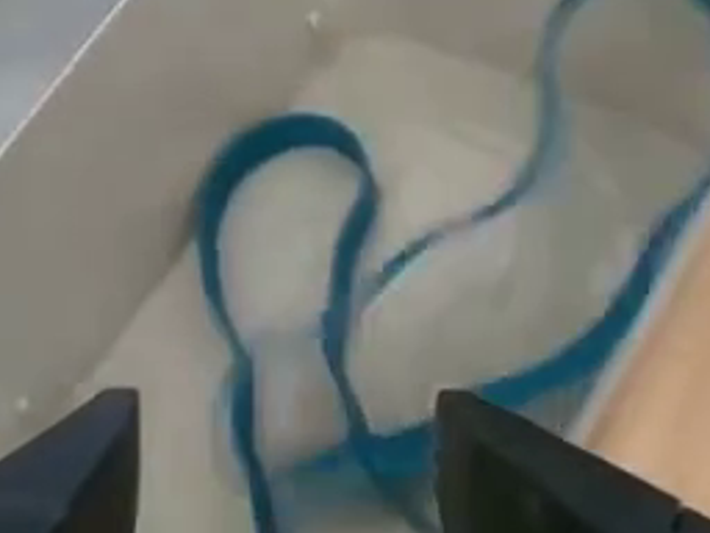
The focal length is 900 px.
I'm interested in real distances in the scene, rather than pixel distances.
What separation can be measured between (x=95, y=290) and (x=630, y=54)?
0.153 metres

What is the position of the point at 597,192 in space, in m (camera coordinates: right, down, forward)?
(0.063, -0.020, 0.253)

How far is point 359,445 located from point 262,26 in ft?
0.397

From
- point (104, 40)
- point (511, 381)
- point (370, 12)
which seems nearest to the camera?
point (104, 40)

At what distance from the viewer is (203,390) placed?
24.6 cm

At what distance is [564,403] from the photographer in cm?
22.9

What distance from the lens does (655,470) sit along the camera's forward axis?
0.220 meters

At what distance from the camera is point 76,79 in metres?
0.206

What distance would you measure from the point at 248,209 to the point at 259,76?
4.0cm

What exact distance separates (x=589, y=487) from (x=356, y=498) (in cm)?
15.2

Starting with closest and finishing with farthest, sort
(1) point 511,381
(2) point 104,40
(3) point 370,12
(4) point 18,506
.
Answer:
(4) point 18,506
(2) point 104,40
(1) point 511,381
(3) point 370,12

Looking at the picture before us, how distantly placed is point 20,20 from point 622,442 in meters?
1.588

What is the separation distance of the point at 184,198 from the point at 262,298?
0.038 metres

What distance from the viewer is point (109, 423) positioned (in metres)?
0.090

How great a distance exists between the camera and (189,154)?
25.5 cm

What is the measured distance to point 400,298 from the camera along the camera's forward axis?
250 mm

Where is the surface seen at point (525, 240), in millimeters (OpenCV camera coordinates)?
(44, -7, 252)

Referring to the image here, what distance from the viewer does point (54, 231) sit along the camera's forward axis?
0.720 feet

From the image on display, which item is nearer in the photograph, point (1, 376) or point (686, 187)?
point (1, 376)

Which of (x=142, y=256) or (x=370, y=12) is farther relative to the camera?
(x=370, y=12)

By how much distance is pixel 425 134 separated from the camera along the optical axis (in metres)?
0.271

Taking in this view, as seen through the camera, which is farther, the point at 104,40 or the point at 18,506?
the point at 104,40

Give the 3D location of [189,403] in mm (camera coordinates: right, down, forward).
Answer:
(-46, 38, 245)
